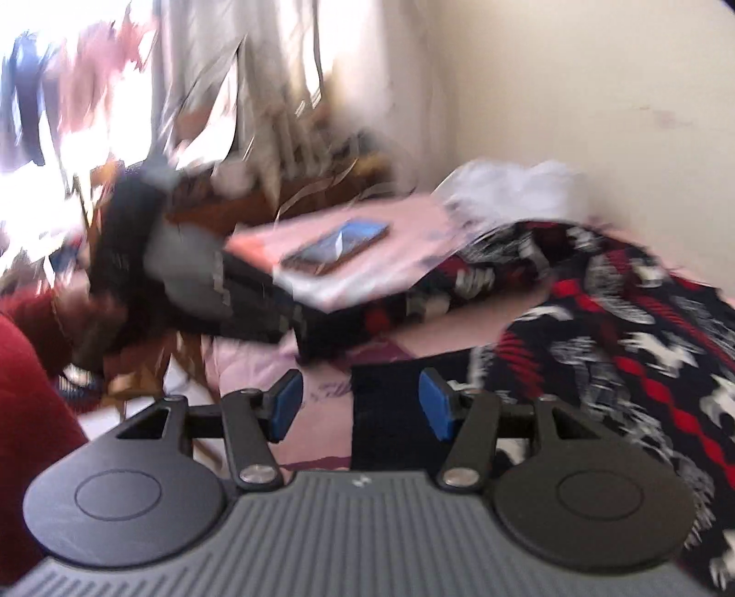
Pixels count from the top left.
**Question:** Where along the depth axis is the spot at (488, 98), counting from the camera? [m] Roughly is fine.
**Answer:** Somewhere near 0.76 m.

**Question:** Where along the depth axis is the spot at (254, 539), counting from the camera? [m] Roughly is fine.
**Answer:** Somewhere near 0.04 m.

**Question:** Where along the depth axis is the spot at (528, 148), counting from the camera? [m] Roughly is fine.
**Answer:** Somewhere near 0.70 m.

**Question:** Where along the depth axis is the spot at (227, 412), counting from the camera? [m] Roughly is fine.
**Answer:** Somewhere near 0.08 m.

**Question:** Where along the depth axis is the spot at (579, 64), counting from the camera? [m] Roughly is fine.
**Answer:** Somewhere near 0.46 m.

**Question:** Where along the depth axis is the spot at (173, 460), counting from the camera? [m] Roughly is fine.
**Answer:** Somewhere near 0.05 m.

